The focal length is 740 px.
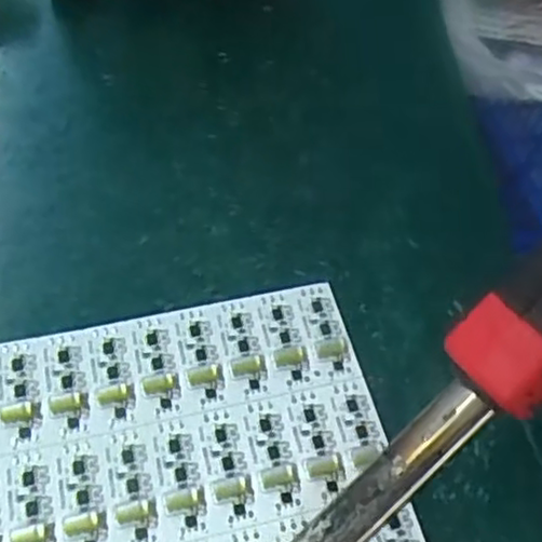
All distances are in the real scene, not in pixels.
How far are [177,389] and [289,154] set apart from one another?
0.457ft

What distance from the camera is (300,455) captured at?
0.285 meters

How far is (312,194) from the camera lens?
36.2 centimetres

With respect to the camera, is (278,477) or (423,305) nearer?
(278,477)

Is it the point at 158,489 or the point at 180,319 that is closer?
the point at 158,489

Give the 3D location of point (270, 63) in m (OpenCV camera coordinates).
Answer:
(0.000, -0.114, 0.403)

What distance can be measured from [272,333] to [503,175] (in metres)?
0.880

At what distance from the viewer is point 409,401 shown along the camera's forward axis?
0.998 ft

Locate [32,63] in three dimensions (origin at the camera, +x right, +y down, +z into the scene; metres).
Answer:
(-0.130, -0.114, 0.397)

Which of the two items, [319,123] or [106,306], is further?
[319,123]

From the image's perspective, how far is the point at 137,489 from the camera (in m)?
0.272

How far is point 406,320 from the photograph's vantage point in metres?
0.323

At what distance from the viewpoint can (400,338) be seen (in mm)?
319

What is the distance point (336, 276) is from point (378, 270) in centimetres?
2.0

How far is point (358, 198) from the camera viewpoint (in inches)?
14.28

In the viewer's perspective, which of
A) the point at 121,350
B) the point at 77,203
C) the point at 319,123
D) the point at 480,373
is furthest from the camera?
the point at 319,123

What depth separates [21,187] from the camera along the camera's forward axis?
34.4 centimetres

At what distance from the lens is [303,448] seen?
28.7 centimetres

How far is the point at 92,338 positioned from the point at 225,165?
0.364ft

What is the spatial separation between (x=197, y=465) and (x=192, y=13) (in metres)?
0.264

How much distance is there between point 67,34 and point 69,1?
22mm

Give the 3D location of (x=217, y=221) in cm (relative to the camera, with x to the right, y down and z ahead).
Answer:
(-2.5, -2.3, 34.5)

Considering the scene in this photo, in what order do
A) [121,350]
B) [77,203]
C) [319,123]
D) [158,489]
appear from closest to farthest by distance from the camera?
[158,489], [121,350], [77,203], [319,123]
